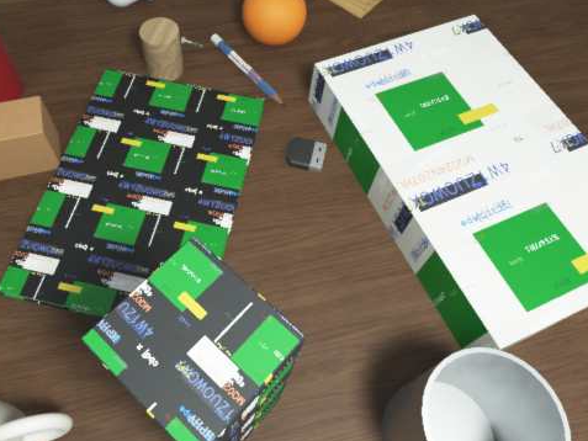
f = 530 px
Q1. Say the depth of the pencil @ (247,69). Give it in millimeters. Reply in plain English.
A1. It's about 550 millimetres away.

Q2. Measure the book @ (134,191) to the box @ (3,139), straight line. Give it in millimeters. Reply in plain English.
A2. About 117 millimetres.

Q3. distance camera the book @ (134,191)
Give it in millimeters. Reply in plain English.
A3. Close to 468 millimetres.

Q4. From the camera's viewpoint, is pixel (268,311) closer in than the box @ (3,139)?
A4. Yep.

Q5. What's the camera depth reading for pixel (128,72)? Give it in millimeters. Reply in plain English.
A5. Depth: 545 millimetres.

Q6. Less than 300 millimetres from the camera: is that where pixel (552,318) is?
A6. Nope.

